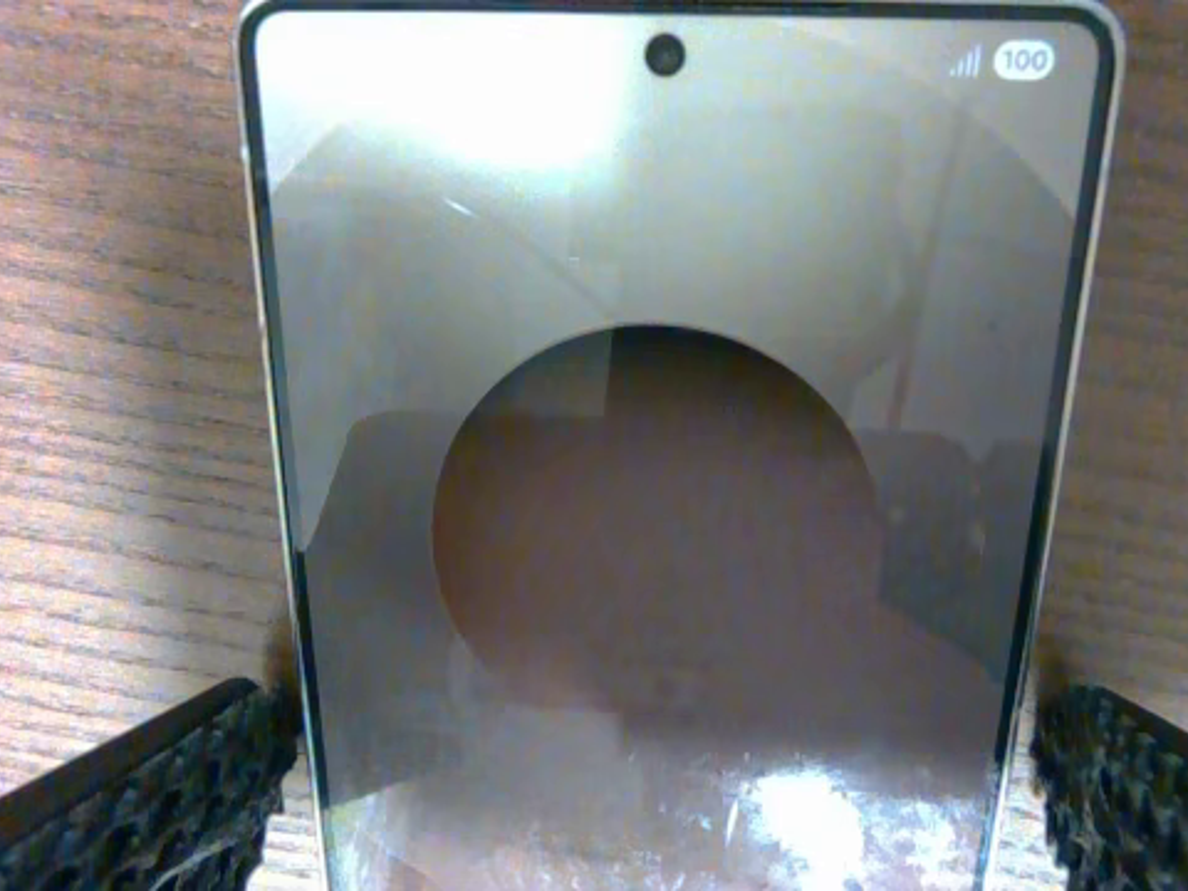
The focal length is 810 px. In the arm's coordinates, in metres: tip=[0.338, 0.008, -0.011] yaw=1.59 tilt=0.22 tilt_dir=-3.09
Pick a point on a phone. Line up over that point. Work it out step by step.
Phone: pixel (676, 238)
Going straight down, the gripper lands at: (662, 731)
Offset right in the picture ≈ 0.001 m
Offset up in the picture ≈ 0.057 m
Picture right, in the arm's axes = (cos(yaw), sin(yaw)) = (cos(1.59), sin(1.59)) = (-0.019, 1.000)
Picture up, in the arm's axes = (-sin(yaw), cos(yaw)) = (-1.000, -0.019)
Move = offset right · picture right + offset up · picture up = 0.001 · (-0.019, 1.000) + 0.057 · (-1.000, -0.019) = (-0.057, 0.000) m
New position = tip + move = (0.338, 0.008) + (-0.057, 0.000) = (0.281, 0.008) m
Length of the move = √((-0.057)² + 0.000²) = 0.057 m
Lined up before moving (within 0.02 m)? 0.057 ≥ 0.02, so no
